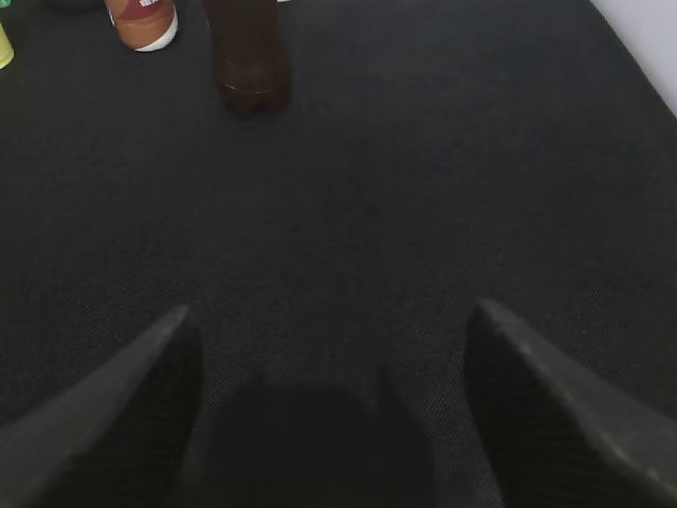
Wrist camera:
**Question:** Looking at this photo, what's the depth of point (x=217, y=90)? Roughly is fine.
**Answer:** 428 millimeters.

**Question:** Which is the more faraway one, point (x=177, y=274) or point (x=598, y=169)?
**Answer:** Point (x=598, y=169).

**Question:** Which is nearer in depth, point (x=103, y=108) or point (x=492, y=254)?
**Answer:** Point (x=492, y=254).

**Question:** If I'm looking through this camera, how far away is point (x=95, y=131)? Roughly is fine.
**Answer:** 399 millimeters.

